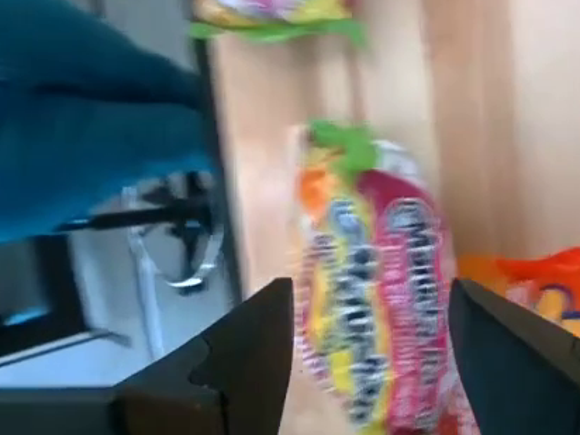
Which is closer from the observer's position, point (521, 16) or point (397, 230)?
point (397, 230)

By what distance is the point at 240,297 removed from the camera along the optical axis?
313mm

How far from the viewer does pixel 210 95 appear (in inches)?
12.03

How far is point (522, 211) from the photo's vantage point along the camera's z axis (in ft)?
0.610

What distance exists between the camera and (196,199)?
1.423 metres

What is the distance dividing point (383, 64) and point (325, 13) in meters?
0.039

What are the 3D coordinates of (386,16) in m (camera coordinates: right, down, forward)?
(0.047, -0.097, 0.217)

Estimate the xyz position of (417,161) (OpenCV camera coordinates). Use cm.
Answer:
(6.2, -2.7, 21.6)

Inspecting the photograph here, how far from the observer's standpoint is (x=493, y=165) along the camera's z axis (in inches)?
7.57

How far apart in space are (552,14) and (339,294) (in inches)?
5.41

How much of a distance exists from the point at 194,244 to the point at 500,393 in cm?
140.1

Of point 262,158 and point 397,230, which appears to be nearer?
point 397,230

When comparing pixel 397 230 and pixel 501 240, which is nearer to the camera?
pixel 397 230

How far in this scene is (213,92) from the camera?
0.995 ft

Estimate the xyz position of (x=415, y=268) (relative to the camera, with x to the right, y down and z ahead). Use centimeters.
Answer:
(4.3, 1.7, 15.2)

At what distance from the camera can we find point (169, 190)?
57.94 inches

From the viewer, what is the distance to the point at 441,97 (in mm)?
204

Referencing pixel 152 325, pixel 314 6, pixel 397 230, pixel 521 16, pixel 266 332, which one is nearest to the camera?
pixel 266 332

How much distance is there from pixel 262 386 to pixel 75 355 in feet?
7.742

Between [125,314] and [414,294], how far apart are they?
195.8cm

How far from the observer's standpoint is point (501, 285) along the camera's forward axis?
152mm

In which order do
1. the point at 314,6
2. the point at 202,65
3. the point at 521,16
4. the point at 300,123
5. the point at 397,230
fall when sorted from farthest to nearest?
the point at 202,65 → the point at 300,123 → the point at 314,6 → the point at 521,16 → the point at 397,230

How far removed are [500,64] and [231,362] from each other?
0.175m
